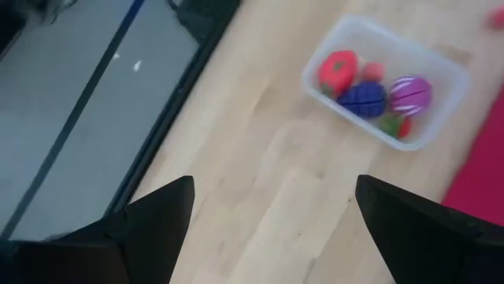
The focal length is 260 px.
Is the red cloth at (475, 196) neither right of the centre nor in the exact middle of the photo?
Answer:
no
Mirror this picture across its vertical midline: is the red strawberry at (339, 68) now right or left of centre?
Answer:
left
